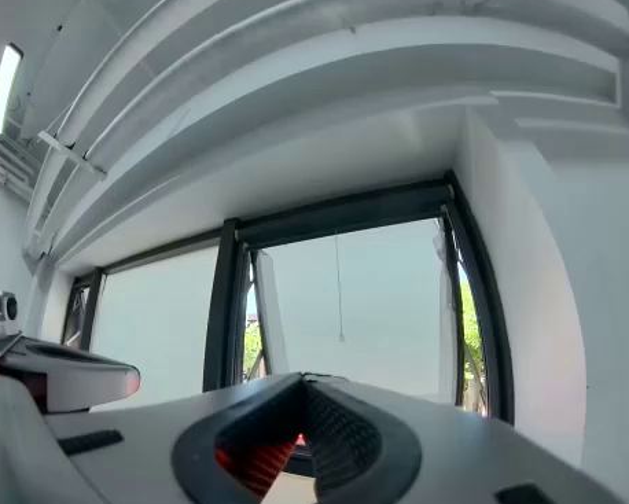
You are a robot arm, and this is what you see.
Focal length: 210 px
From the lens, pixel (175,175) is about 685 millimeters away.
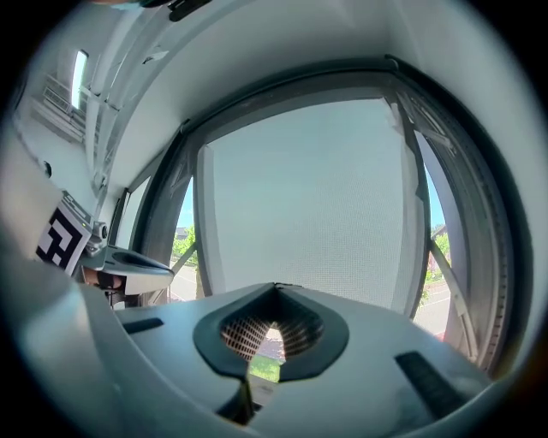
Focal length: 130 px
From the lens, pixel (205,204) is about 516 millimeters away.
